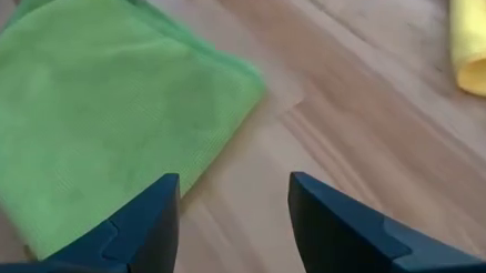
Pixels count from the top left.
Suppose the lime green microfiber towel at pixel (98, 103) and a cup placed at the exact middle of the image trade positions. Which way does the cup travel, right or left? left
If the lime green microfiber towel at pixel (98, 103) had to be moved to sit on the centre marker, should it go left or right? right
